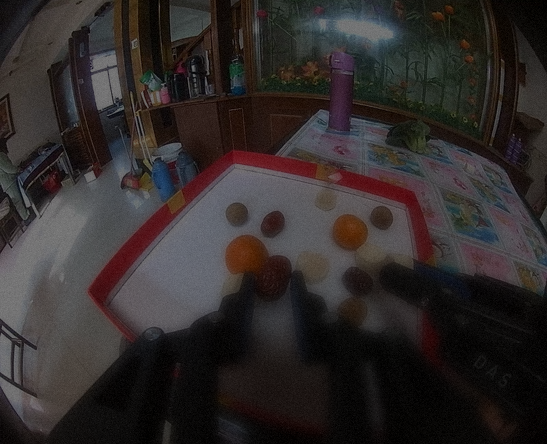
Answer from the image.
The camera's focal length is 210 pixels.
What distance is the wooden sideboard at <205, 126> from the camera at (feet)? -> 4.5 ft
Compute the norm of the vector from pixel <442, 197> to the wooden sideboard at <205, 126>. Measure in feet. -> 4.9 ft
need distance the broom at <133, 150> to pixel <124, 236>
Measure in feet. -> 3.6 ft
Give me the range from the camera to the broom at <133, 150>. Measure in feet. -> 5.9 ft
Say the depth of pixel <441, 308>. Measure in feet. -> 0.2 ft
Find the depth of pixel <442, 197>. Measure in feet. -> 0.9 ft
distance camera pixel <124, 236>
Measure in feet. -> 4.2 ft
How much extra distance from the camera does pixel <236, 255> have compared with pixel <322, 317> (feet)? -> 0.2 ft
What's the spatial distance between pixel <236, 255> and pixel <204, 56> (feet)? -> 6.3 ft
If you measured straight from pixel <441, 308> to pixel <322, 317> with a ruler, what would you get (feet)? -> 0.2 ft
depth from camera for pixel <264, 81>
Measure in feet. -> 4.1 ft
